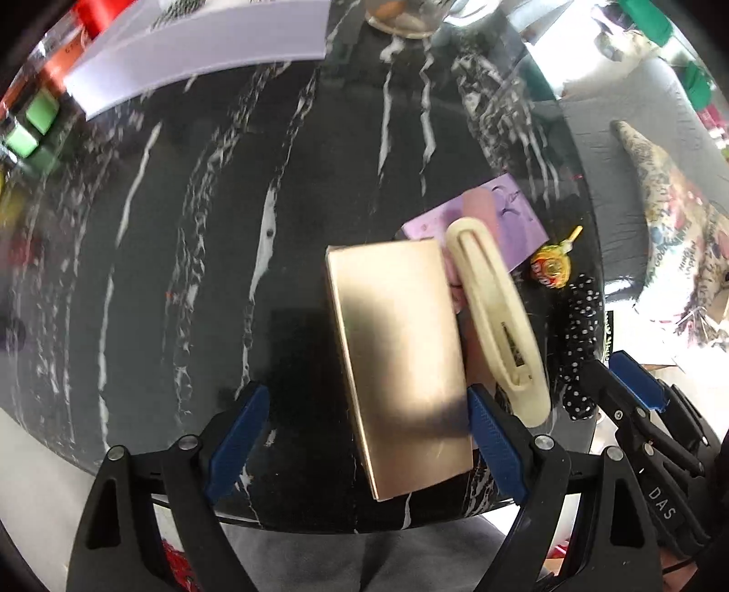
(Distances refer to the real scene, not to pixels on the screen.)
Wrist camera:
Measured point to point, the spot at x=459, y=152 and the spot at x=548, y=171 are 0.093 metres apart.
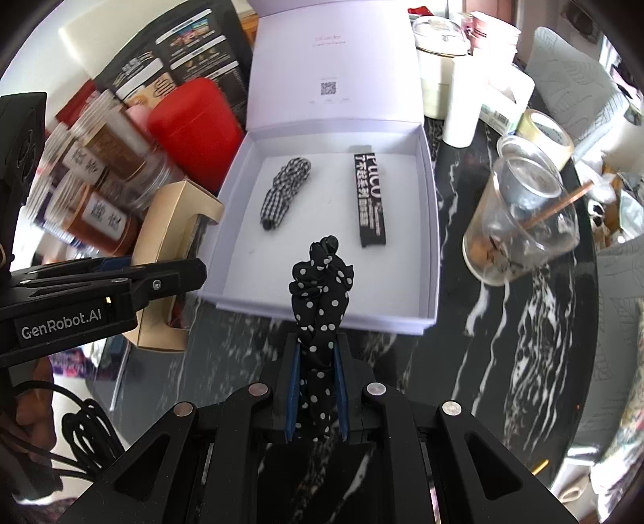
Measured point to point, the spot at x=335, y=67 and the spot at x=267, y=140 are 0.136 metres apart.
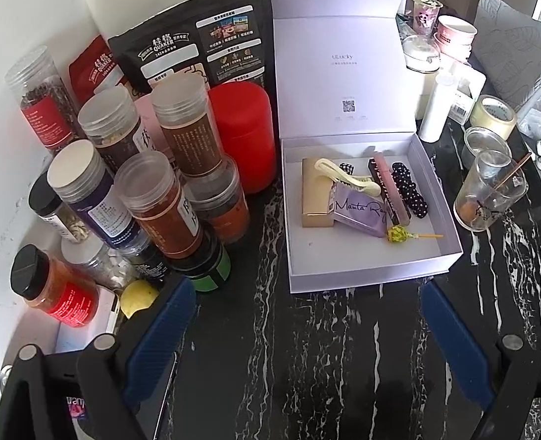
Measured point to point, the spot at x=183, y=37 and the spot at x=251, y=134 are 0.173 metres apart.
